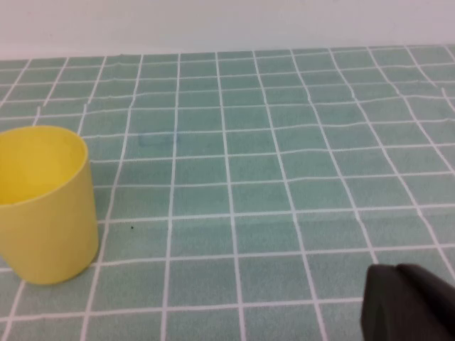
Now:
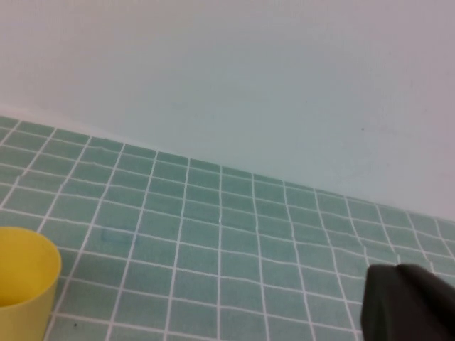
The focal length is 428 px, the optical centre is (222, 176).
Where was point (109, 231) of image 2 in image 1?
[147, 136]
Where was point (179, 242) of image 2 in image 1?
[225, 131]
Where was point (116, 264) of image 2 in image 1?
[161, 165]
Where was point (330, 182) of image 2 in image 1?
[384, 34]
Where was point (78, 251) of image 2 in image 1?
[118, 160]
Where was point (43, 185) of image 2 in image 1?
[67, 110]
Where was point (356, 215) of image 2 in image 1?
[423, 61]
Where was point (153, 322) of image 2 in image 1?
[216, 208]
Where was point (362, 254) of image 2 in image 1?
[442, 96]
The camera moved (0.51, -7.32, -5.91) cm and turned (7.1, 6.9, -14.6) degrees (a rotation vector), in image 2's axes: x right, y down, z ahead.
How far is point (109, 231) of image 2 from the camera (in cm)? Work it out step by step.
Match in image 1: (147, 136)
Lens distortion: small
Without the rotation = (147, 136) rotated by (-7.1, -6.9, 14.6) degrees = (100, 164)
Shift in y = 164 − 231 = -67 px
Pixels from centre = 164 − 176 = -12 px
Depth = (focal length × move down − pixels from centre × move ahead) ÷ shift = (428 × (-7.32) − (-12) × (-5.91)) ÷ (-67) = (-3132.96 − 70.92) ÷ (-67) = -3203.88 ÷ (-67) = 47.8 cm
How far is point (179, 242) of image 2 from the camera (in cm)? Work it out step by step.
Match in image 1: (225, 131)
Lens distortion: small
Without the rotation = (225, 131) rotated by (-7.1, -6.9, 14.6) degrees = (178, 179)
Shift in y = 179 − 242 = -63 px
Pixels from centre = 179 − 176 = 3 px
Depth = (focal length × move down − pixels from centre × move ahead) ÷ shift = (428 × (-7.32) − 3 × (-5.91)) ÷ (-63) = (-3132.96 − (-17.73)) ÷ (-63) = -3115.23 ÷ (-63) = 49.4 cm
